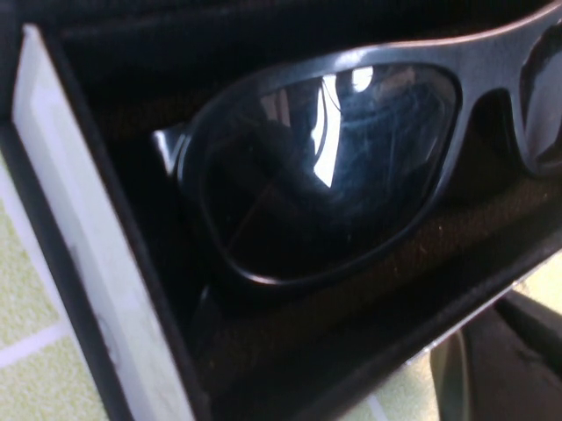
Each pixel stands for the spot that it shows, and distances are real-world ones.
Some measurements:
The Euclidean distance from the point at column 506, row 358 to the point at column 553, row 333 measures 1.3cm.
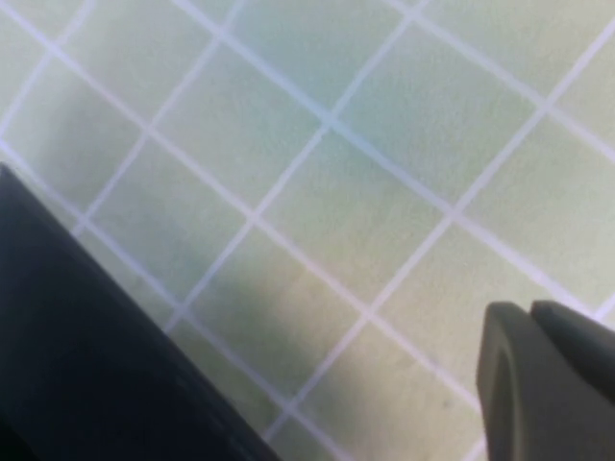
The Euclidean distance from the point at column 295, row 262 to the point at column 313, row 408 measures 4.6cm.
